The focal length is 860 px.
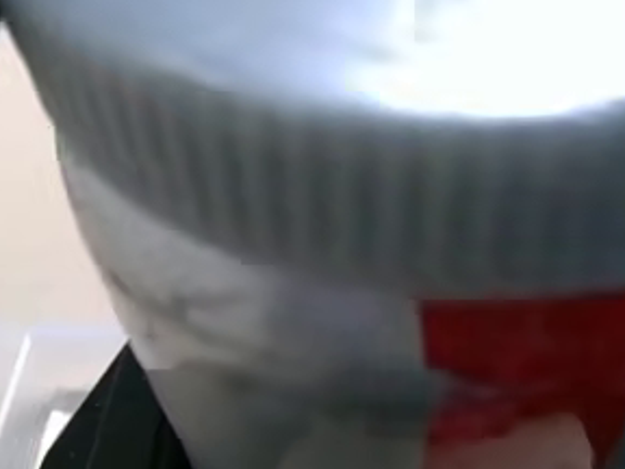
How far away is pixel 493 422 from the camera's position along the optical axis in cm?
6.2

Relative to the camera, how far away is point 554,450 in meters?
0.067

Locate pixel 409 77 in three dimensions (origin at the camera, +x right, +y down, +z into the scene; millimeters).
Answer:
(5, -8, 45)

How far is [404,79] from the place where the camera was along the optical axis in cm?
4.5

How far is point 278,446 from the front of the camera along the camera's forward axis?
0.070 m

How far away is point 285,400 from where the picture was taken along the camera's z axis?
0.211ft

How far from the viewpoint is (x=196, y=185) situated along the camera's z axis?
0.051 metres

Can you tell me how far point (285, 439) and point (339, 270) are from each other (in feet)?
0.072

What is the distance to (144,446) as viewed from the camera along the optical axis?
8.7cm

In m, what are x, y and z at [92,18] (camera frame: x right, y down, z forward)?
(-0.012, -0.012, 0.049)

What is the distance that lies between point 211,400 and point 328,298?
0.067 ft

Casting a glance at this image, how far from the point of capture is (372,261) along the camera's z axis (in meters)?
0.051

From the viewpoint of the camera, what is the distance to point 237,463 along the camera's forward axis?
0.076m

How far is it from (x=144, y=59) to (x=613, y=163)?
0.085 feet

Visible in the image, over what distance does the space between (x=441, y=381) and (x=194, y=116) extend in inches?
0.99

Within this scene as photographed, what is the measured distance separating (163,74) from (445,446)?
0.035 meters

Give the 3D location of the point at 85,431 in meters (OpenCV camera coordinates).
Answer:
(-0.024, 0.021, 0.090)

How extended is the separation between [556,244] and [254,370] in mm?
25
